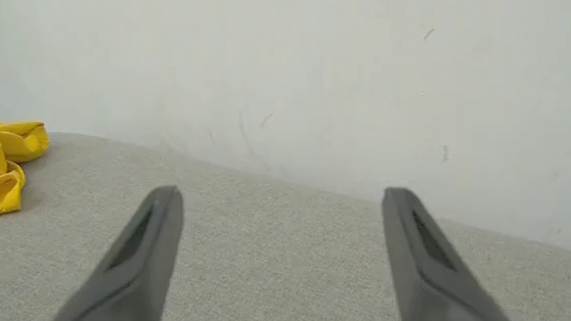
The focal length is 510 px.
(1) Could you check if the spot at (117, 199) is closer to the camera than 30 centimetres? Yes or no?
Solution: No.
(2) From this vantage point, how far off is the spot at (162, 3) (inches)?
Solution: 24.9 inches from the camera.
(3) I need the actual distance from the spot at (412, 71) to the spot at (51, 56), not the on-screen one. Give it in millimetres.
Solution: approx 590 millimetres
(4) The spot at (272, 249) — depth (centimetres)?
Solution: Estimated at 37.6 centimetres.
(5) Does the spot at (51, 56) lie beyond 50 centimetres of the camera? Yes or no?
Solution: Yes.
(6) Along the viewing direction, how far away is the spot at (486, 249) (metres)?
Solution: Its depth is about 0.384 metres.
